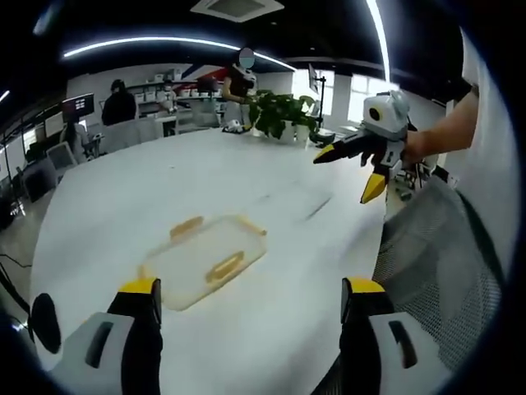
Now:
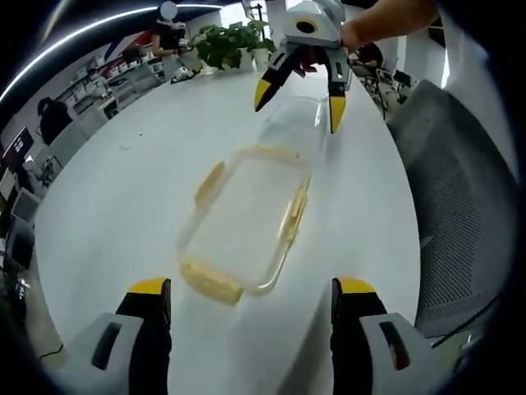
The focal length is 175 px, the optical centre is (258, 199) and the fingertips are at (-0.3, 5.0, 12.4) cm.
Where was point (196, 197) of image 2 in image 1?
[172, 232]
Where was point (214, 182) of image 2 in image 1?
[189, 227]
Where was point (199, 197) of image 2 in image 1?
[174, 233]
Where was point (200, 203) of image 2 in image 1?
[173, 237]
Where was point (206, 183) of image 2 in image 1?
[183, 226]
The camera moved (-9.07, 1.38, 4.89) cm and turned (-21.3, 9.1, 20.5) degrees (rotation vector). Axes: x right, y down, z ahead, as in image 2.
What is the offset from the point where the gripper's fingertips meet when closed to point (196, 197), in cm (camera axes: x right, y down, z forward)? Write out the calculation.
In image 1: (172, 232)
Lens distortion: too large to triangulate
Depth by eye: about 17.2 cm
Right of the camera: about -6.4 cm
Down from the camera: about -0.2 cm
From the fingertips = (right, down, depth) - fingertips = (-6.4, -0.2, 17.2) - (-0.3, 5.0, 12.4) = (-6.1, -5.2, 4.8) cm
Would closing now pinch that exact spot? no
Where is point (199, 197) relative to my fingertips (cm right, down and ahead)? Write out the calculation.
In image 1: (174, 233)
Lens distortion: too large to triangulate
Depth by eye: about 17.5 cm
Right of the camera: about -6.2 cm
Down from the camera: about -0.2 cm
From the fingertips = (right, down, depth) - fingertips = (-6.2, -0.2, 17.5) - (-0.3, 5.0, 12.4) = (-5.9, -5.2, 5.1) cm
Would closing now pinch that exact spot? no
